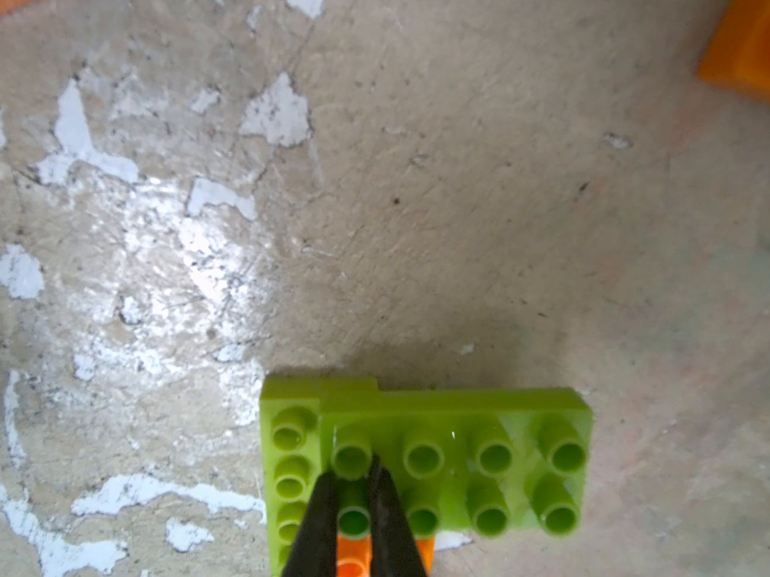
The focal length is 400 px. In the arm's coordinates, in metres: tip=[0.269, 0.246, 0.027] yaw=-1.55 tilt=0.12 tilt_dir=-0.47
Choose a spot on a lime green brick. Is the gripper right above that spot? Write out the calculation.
Lime green brick: pixel (460, 453)
Where the gripper would land: (351, 494)
Gap right in the image ~ 0.025 m
Gap up in the image ~ 0.011 m
Image right, in the arm's axes = (cos(yaw), sin(yaw)) = (cos(-1.55), sin(-1.55)) = (0.021, -1.000)
Image up, in the arm's axes = (-sin(yaw), cos(yaw)) = (1.000, 0.021)
Move = gap right * image right + gap up * image up = 0.025 * (0.021, -1.000) + 0.011 * (1.000, 0.021) = (0.012, -0.025) m
Target = tip + move = (0.269, 0.246) + (0.012, -0.025) = (0.281, 0.221) m
Length of the move = sqrt(0.012**2 + (-0.025)**2) = 0.028 m
Lined up (within 0.02 m)? 0.028 >= 0.02, so no
